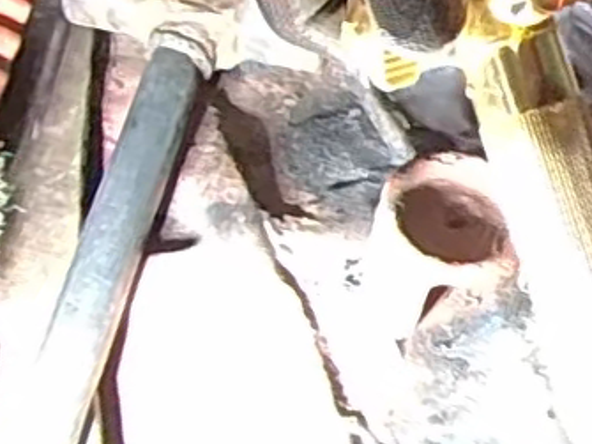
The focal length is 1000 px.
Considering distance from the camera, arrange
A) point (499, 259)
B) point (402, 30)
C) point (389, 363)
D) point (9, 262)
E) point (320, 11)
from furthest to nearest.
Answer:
1. point (9, 262)
2. point (389, 363)
3. point (499, 259)
4. point (320, 11)
5. point (402, 30)

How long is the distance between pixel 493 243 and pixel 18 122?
237mm

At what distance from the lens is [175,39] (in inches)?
18.10

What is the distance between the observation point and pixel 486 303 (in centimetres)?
39.5

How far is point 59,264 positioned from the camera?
0.440 metres

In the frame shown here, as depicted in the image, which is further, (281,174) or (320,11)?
(281,174)

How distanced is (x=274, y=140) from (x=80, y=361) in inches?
5.59

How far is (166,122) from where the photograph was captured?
1.448 feet

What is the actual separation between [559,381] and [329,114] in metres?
0.169

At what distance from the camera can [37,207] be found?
1.485 feet

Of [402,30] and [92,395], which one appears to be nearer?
[402,30]

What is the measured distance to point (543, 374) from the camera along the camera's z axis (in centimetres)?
38.0

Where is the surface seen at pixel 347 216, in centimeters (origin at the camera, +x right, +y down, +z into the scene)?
(2.2, -0.2, 42.1)

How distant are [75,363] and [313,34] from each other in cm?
18.2

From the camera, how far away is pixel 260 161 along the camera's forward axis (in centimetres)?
45.3

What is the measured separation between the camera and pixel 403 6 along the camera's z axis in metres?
0.234

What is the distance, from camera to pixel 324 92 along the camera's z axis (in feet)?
1.609

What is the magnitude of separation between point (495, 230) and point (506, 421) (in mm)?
74

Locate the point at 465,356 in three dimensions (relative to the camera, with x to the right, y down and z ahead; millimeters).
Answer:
(66, 52, 386)

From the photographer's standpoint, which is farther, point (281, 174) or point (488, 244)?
point (281, 174)

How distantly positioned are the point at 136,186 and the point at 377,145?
108mm

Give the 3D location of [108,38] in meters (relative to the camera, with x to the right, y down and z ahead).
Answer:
(-0.097, -0.096, 0.524)

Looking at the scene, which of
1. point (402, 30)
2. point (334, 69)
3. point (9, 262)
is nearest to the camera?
point (402, 30)
